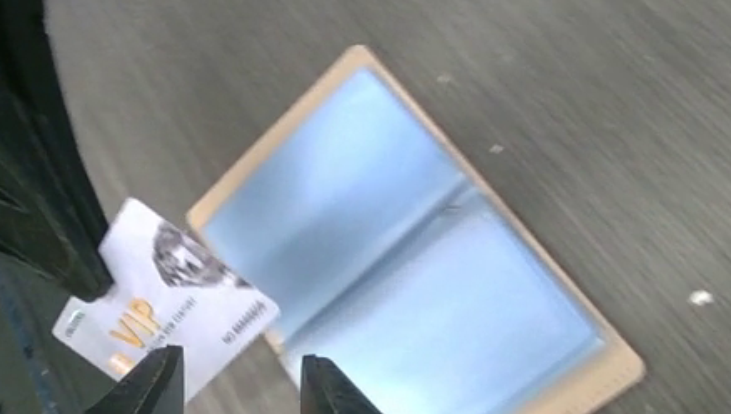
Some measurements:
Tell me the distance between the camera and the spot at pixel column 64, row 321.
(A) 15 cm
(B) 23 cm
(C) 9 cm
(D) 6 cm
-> (B)
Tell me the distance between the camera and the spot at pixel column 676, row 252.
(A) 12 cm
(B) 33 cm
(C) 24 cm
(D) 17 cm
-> (C)
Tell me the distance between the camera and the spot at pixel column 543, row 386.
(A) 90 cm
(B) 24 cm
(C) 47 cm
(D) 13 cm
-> (B)
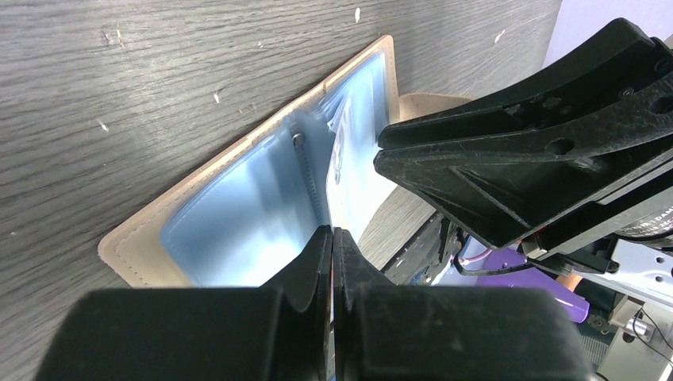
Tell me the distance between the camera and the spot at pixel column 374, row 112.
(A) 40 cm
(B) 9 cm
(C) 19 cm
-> (C)
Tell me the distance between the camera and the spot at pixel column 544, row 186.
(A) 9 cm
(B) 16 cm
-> (B)
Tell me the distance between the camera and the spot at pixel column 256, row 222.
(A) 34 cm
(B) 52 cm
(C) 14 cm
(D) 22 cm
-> (C)
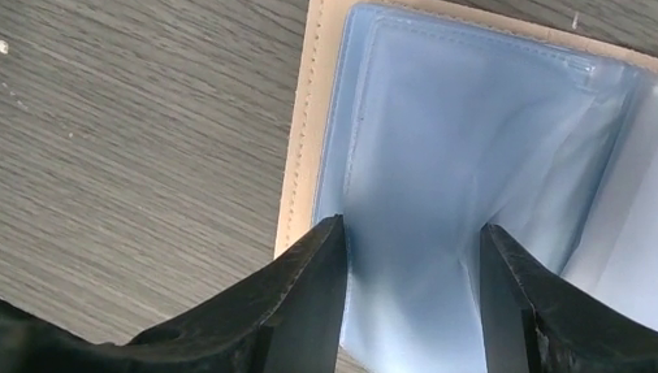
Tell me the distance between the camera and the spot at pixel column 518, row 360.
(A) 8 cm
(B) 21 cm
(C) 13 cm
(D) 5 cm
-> (A)
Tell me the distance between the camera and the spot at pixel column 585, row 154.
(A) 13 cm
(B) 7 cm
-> (A)
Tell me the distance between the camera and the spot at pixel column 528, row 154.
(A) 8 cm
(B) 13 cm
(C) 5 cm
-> (B)
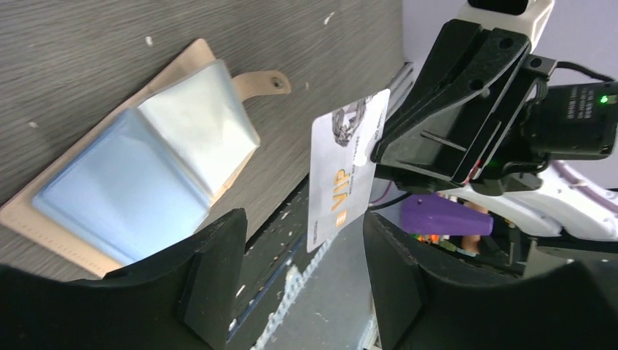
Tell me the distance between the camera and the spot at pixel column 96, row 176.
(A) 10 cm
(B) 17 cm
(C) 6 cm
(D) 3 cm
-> (B)
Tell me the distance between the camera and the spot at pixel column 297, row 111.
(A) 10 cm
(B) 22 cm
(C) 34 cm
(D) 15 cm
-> (C)
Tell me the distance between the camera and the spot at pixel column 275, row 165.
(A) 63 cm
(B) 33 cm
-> (B)
